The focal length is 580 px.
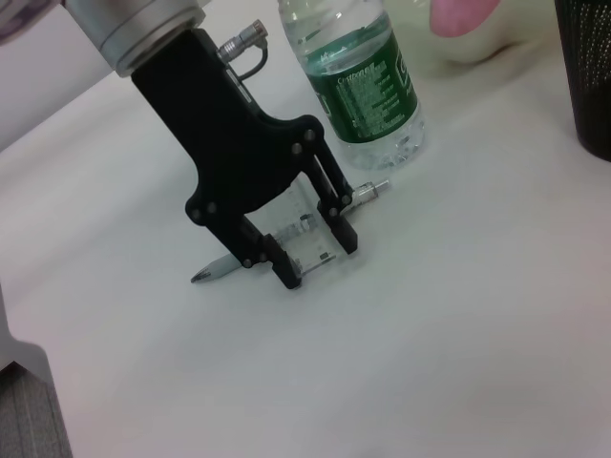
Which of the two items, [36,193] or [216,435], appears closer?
[216,435]

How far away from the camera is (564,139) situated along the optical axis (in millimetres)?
343

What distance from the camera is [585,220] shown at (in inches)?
11.71

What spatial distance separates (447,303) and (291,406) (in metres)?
0.10

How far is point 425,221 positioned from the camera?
346 millimetres

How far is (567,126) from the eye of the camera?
35.0 centimetres

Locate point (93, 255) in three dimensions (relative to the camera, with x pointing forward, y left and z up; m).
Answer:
(0.480, 0.181, -0.020)

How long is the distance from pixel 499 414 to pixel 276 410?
11.1cm

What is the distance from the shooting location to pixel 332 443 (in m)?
0.27

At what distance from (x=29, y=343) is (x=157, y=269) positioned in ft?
0.36

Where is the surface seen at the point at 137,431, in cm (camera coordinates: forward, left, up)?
(32.8, 9.8, -11.3)

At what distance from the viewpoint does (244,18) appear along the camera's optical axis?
0.71 metres

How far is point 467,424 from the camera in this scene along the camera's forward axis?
0.826 ft

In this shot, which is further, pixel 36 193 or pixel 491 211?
pixel 36 193

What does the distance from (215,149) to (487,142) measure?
7.12 inches

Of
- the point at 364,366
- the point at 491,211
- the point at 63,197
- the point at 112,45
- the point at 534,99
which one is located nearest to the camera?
the point at 112,45

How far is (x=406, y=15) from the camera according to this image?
508mm

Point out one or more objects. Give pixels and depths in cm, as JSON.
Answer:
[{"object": "pen", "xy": [224, 266], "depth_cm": 38.7}]
